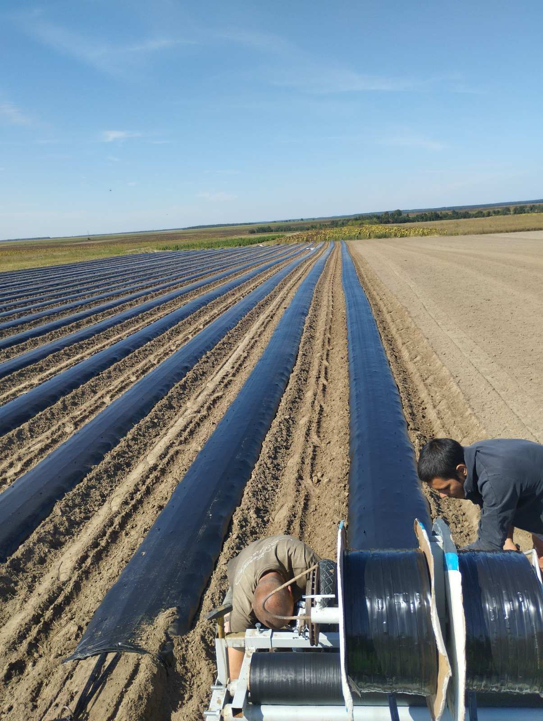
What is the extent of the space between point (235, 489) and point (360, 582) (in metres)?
3.68

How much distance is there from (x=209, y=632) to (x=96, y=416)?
490 cm

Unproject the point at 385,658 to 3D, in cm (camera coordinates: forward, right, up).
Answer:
(207, 50, -129)

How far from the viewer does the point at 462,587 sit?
206 cm

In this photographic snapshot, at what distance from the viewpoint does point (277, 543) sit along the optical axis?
2.80 m

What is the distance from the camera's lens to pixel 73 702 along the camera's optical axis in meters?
3.31

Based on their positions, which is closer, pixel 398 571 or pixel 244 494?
pixel 398 571

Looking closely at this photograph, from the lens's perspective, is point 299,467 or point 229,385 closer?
point 299,467

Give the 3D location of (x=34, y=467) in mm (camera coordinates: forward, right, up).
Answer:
(6383, -3179, -1439)

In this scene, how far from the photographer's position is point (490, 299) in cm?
1516

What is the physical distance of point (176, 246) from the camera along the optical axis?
68.7 meters

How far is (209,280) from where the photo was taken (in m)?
23.7

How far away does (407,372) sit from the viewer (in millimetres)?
9484

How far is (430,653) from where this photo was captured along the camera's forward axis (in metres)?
2.05

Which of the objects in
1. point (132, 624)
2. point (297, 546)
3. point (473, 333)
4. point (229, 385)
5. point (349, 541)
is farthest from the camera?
point (473, 333)

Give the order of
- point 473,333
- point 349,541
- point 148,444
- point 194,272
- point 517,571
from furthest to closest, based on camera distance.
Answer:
point 194,272
point 473,333
point 148,444
point 349,541
point 517,571

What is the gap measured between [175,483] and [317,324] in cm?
853

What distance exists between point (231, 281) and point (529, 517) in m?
21.2

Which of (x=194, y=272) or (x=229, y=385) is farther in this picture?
(x=194, y=272)

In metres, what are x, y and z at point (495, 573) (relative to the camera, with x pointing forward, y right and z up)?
(2.14, 1.00, -0.96)

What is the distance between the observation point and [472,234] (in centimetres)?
5544

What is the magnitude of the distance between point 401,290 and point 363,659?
1727cm

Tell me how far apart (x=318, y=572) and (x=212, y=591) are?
2.01m
